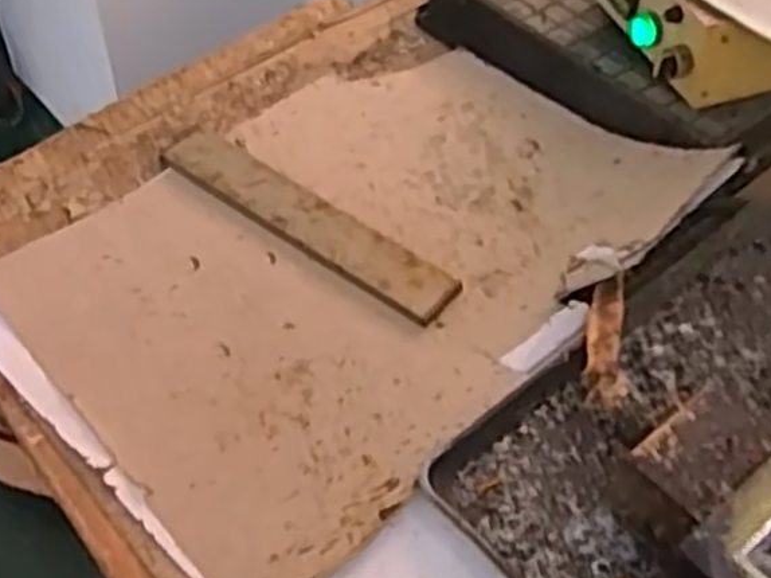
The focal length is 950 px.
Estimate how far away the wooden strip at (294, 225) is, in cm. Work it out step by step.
Endpoints: (177, 141), (446, 308)
Real size ≈ 27.5 cm
Size in the image = sqrt((446 - 177)^2 + (308 - 141)^2) = 317 px
Distance = focal length * real size / size in the image = 950 * 27.5 / 317 = 82.4 cm
